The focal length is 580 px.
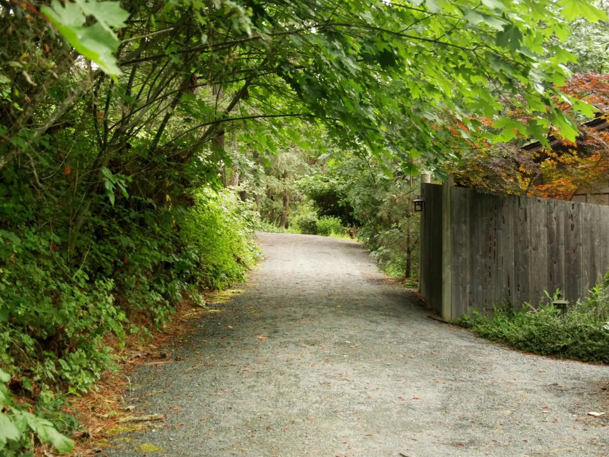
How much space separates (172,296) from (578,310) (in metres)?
5.58

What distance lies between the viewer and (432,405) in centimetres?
484

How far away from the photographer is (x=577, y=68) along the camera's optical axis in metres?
17.3

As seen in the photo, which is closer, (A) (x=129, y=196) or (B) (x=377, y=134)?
(B) (x=377, y=134)

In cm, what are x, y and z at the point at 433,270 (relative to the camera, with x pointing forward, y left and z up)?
(933, -206, -68)

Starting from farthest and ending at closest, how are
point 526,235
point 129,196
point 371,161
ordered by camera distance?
point 371,161 → point 526,235 → point 129,196

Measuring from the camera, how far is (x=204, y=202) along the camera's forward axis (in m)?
9.64

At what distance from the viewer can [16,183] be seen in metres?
4.59

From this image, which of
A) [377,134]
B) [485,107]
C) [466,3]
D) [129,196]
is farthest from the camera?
[129,196]

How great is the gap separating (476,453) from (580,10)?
286cm

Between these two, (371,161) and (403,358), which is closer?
(403,358)

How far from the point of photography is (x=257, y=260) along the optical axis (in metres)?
15.9

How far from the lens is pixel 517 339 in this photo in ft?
23.5

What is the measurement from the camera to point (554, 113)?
4240 mm

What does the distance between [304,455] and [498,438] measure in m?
1.42

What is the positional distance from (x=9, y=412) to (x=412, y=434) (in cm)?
267

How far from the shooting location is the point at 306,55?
5630 mm

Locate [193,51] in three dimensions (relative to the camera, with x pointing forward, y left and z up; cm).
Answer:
(529, 102, 162)

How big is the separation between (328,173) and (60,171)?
2050 centimetres

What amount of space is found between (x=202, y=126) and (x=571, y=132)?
402cm

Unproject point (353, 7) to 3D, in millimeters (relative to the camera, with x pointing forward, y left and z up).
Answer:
(4883, -409, 1858)

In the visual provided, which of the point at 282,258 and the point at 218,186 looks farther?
the point at 282,258

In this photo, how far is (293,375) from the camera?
552cm
